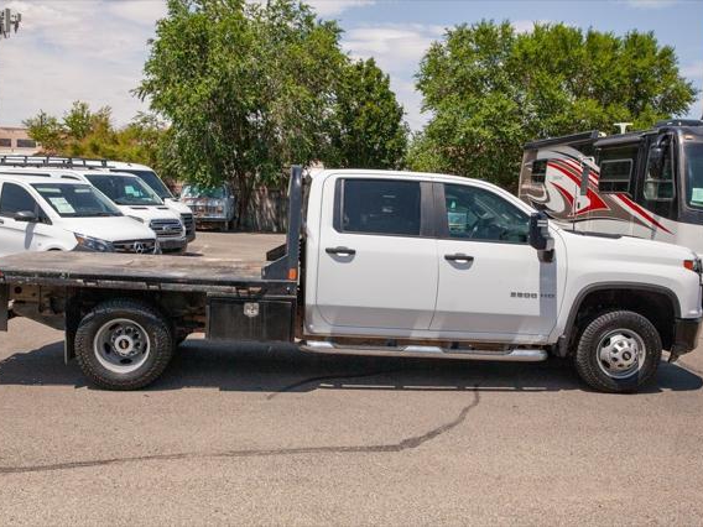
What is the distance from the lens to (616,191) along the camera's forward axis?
13.2 m

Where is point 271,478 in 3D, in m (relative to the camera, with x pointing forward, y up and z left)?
(4.87, -1.36, 0.51)

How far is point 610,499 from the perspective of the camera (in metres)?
4.70

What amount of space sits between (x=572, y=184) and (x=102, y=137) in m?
32.0

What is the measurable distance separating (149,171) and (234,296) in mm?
14252

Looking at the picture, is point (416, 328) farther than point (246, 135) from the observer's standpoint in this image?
No

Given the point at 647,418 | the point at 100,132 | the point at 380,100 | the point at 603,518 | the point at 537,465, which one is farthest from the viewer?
the point at 100,132

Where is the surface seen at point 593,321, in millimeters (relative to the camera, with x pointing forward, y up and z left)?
(7111, -530, -2230)

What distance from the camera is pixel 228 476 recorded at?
488cm

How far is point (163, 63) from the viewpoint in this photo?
1122 inches

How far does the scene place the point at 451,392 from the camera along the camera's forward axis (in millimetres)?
7034

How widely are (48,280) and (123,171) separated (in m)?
12.6

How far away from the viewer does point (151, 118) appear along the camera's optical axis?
31228 millimetres

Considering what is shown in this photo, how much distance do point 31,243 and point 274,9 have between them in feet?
71.5

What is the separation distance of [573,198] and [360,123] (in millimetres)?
20234

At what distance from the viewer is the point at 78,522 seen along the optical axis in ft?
13.7

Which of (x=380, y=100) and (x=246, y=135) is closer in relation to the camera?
(x=246, y=135)

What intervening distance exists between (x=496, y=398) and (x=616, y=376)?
1.16 meters

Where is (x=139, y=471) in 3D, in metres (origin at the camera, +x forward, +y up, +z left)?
(4.92, -1.34, 1.36)

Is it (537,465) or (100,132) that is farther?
(100,132)

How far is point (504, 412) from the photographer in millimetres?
6465

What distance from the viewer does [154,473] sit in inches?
193

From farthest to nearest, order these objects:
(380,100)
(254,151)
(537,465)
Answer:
(380,100), (254,151), (537,465)
